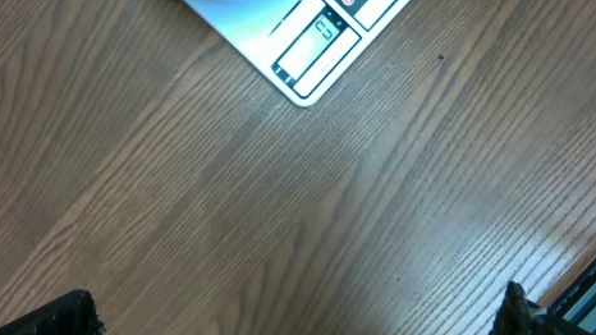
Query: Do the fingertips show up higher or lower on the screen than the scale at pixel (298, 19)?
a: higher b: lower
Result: b
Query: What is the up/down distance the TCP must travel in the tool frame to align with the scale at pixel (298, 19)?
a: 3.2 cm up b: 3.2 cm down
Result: a
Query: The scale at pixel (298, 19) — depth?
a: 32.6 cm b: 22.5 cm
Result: a
